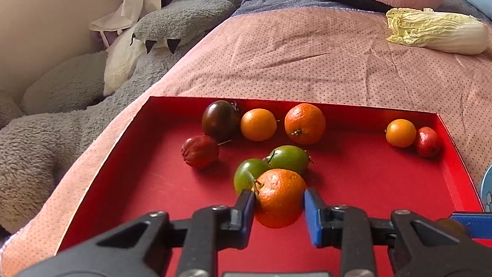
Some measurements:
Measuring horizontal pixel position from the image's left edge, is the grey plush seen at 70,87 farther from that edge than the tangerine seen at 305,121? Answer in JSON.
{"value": "no"}

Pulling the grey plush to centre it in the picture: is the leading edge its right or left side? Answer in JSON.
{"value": "right"}

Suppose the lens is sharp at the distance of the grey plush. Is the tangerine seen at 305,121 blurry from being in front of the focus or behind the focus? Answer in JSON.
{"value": "in front of the focus"}

